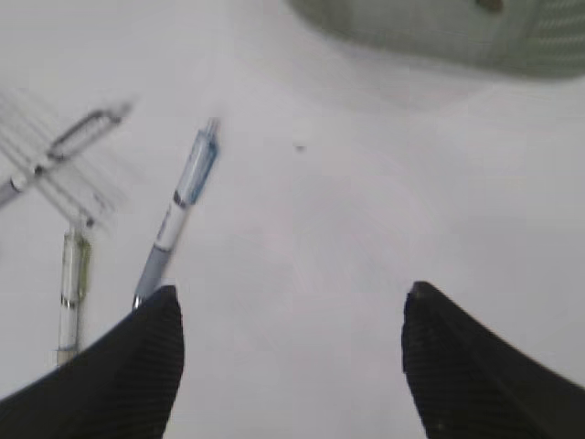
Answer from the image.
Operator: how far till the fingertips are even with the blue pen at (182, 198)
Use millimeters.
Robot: 163
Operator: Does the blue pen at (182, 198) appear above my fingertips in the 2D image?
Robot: yes
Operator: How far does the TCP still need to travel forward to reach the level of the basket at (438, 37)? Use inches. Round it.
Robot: 7
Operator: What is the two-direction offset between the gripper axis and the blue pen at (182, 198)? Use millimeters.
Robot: 66 to the left, then 42 down
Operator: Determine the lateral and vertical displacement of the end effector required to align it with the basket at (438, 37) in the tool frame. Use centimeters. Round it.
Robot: 9 to the right, then 5 up
